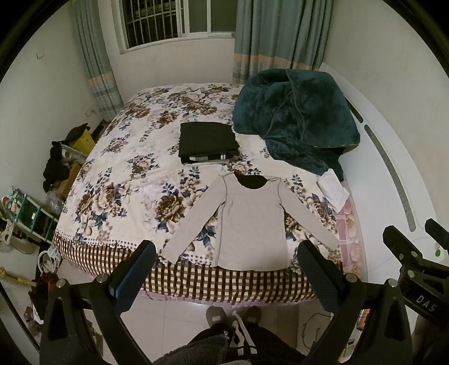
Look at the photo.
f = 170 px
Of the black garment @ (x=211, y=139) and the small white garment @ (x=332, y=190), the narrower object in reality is the small white garment.
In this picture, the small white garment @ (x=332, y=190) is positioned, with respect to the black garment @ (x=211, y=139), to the right.
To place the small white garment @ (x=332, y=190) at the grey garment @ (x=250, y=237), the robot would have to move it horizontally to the left in the image.
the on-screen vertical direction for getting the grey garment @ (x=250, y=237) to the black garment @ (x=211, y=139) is up
